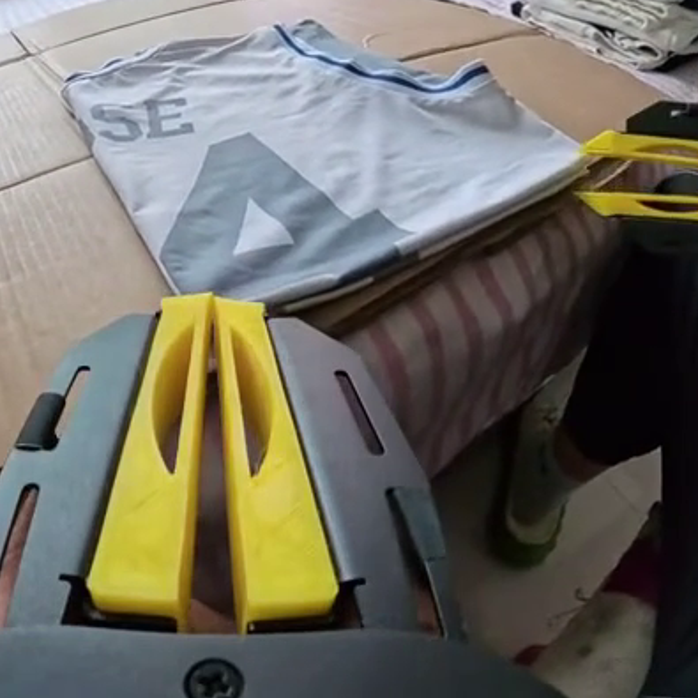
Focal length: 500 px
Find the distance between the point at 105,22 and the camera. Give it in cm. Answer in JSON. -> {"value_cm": 100}
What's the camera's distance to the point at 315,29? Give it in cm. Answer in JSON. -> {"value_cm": 83}
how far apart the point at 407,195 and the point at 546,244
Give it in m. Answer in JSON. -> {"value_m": 0.21}
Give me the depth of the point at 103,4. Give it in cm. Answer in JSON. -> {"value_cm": 114}
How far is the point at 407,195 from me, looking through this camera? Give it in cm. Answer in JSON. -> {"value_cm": 51}
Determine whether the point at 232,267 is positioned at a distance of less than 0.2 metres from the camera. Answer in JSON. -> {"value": false}
